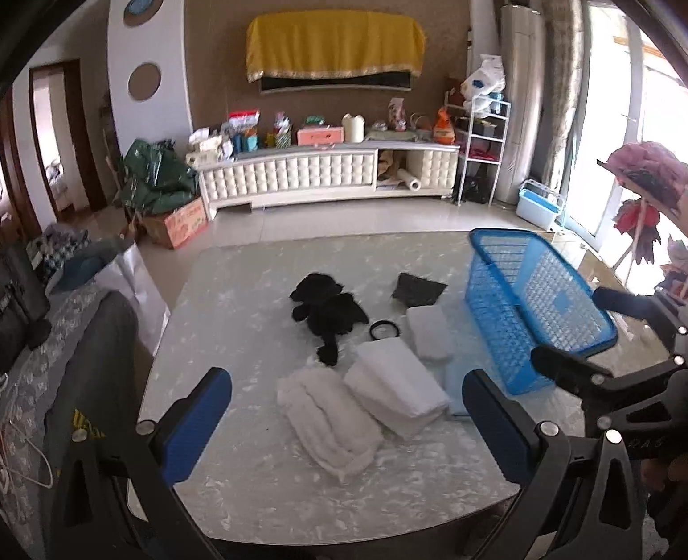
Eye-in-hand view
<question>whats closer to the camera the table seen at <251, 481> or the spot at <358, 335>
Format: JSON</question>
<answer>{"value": "table seen at <251, 481>"}</answer>
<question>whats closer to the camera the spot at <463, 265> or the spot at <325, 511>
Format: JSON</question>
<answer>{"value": "spot at <325, 511>"}</answer>
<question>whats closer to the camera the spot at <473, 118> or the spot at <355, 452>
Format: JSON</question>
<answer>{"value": "spot at <355, 452>"}</answer>
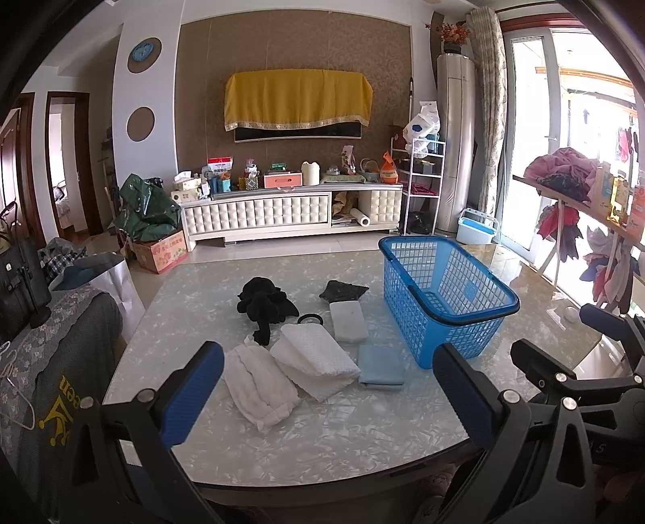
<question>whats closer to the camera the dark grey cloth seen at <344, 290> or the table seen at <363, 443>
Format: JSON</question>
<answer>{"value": "table"}</answer>
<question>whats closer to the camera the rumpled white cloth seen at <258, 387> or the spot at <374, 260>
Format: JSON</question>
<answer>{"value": "rumpled white cloth seen at <258, 387>"}</answer>
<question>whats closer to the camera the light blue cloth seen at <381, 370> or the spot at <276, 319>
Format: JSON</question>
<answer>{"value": "light blue cloth seen at <381, 370>"}</answer>
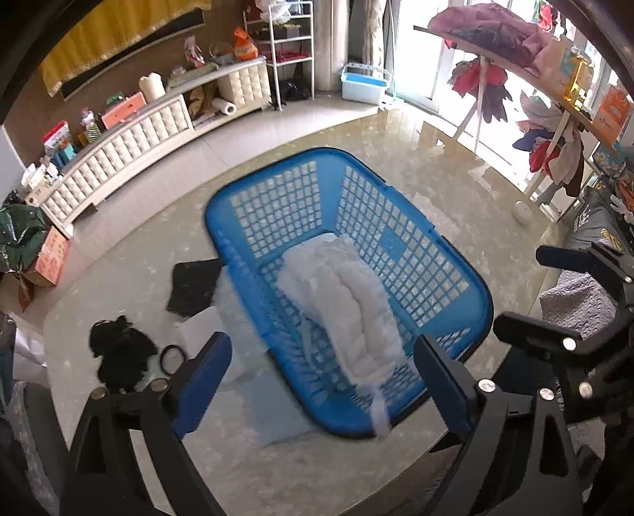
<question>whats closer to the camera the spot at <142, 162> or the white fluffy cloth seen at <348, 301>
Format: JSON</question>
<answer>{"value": "white fluffy cloth seen at <348, 301>"}</answer>
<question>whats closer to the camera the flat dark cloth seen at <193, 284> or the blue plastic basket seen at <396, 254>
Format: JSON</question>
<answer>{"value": "blue plastic basket"}</answer>
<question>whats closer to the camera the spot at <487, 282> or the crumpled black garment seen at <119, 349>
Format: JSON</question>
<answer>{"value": "crumpled black garment seen at <119, 349>"}</answer>
